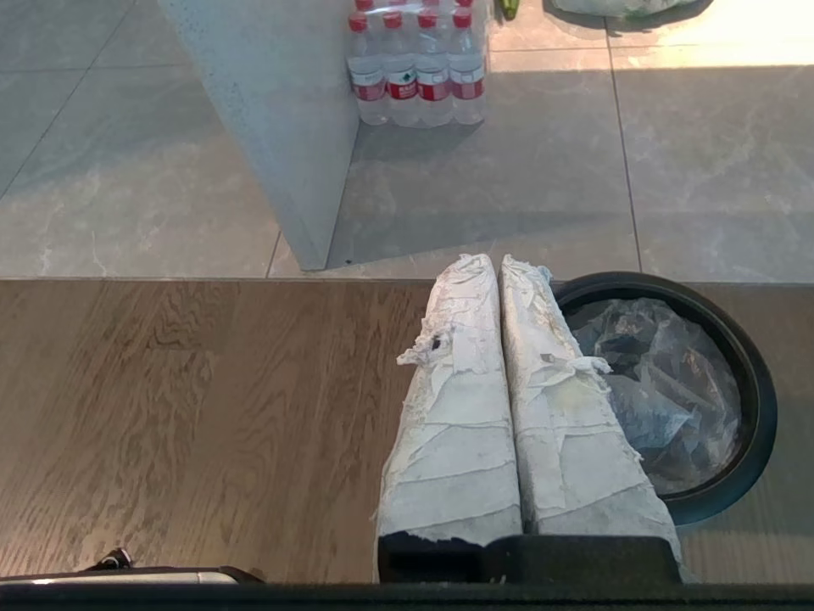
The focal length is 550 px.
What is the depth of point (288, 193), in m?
0.781
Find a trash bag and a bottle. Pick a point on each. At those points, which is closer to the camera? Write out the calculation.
Trash bag: at (669, 378), depth ≈ 43.4 cm
Bottle: at (364, 58), depth ≈ 100.3 cm
Comparison: 43.4 < 100.3
Closer to the camera: trash bag
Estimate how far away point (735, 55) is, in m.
1.168
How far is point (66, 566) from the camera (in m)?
0.709
